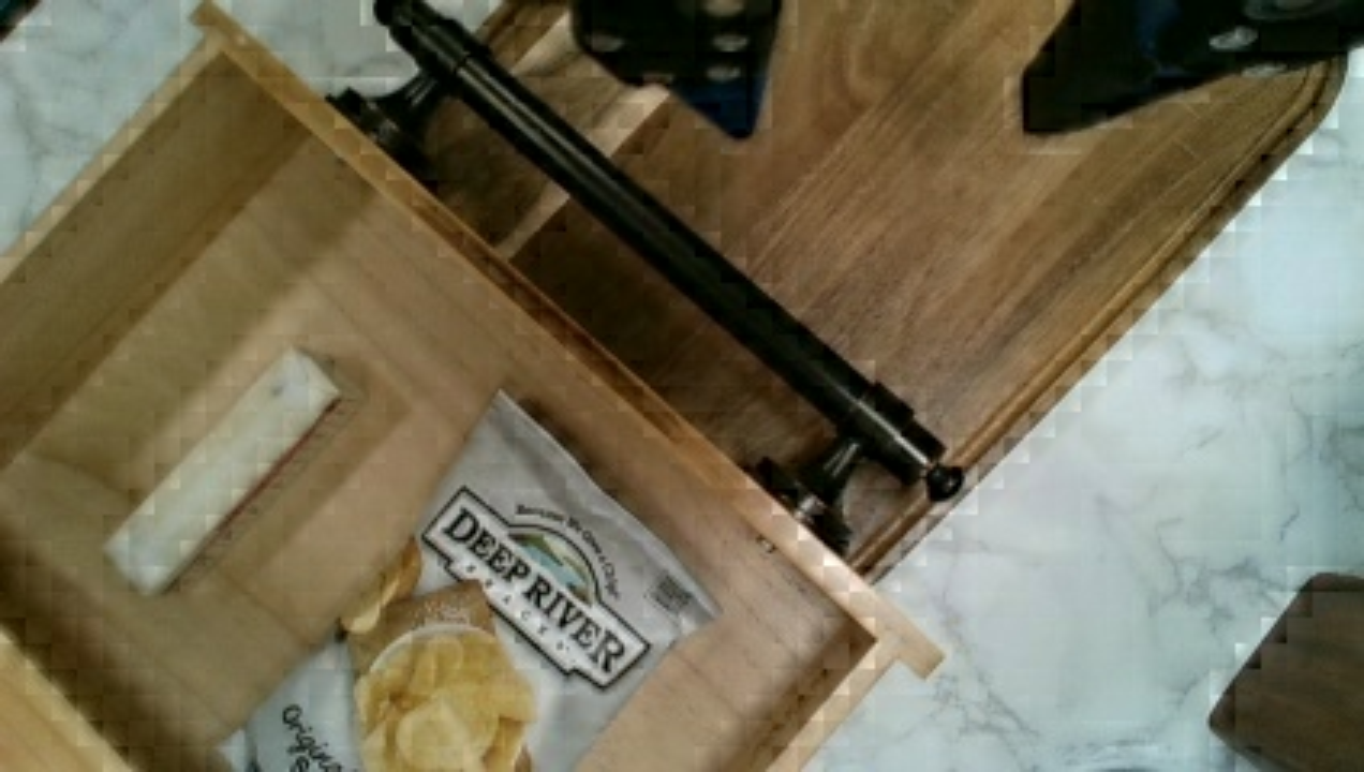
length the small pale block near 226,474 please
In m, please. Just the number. 0.114
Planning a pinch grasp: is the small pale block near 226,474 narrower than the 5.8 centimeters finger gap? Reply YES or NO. YES
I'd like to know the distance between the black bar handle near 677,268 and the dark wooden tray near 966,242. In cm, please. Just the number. 14.6
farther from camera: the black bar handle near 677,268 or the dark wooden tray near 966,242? dark wooden tray
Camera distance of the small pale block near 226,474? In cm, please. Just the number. 41.5
